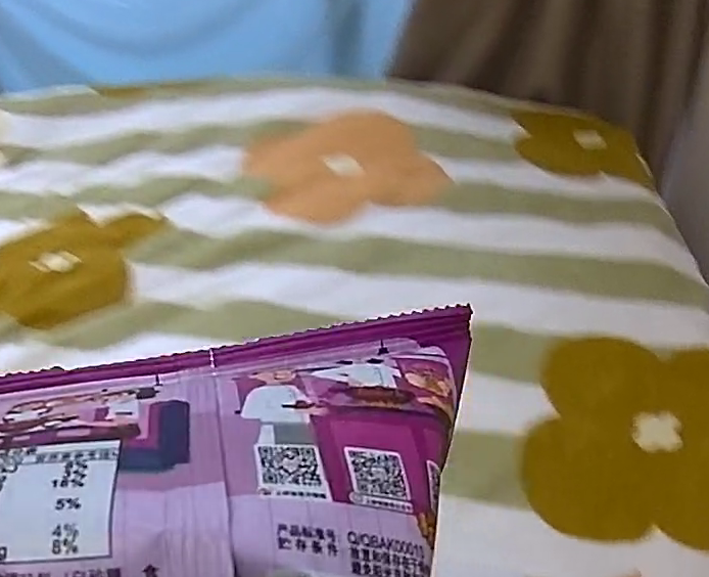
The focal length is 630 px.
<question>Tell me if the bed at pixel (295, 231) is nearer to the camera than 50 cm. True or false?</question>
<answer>False.</answer>
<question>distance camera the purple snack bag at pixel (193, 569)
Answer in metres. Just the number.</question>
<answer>0.070</answer>
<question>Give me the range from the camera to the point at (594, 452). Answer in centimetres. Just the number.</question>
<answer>50.6</answer>
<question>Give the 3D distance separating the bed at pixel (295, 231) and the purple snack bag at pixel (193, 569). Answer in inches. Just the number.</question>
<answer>26.0</answer>
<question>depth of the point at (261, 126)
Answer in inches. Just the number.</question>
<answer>34.8</answer>
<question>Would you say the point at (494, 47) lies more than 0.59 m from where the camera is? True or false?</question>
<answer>True.</answer>
